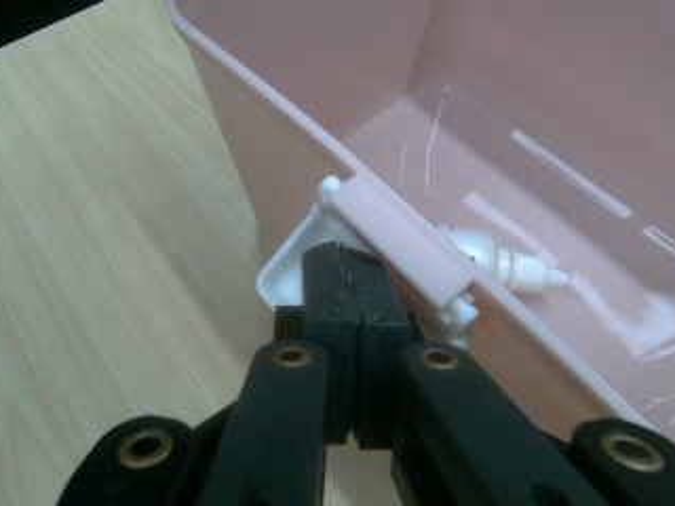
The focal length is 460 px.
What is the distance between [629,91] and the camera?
8.58 inches

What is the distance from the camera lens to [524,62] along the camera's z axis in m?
0.25

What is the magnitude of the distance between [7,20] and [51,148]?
0.513 feet

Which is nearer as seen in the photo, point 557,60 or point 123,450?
point 123,450

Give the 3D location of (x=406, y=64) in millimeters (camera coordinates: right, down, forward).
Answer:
(38, -107, 264)

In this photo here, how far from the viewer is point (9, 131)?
26.2 centimetres

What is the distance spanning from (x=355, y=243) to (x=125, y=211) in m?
0.19

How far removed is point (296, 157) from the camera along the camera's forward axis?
4.22 inches

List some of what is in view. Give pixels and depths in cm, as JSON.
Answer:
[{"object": "pink clasp bar", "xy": [403, 239], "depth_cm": 7.8}, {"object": "white latch", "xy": [287, 277], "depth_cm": 9.5}]

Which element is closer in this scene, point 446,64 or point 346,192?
point 346,192

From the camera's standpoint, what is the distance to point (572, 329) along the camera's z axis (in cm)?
22.0

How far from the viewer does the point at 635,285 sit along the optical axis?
0.760 ft

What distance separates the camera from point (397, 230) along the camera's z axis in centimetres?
7.9

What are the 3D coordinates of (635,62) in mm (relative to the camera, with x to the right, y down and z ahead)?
(129, -83, 210)

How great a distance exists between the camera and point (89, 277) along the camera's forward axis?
0.22 meters

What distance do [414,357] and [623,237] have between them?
0.22 m

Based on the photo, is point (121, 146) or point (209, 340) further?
point (121, 146)

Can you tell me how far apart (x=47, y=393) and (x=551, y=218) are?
26.0 centimetres
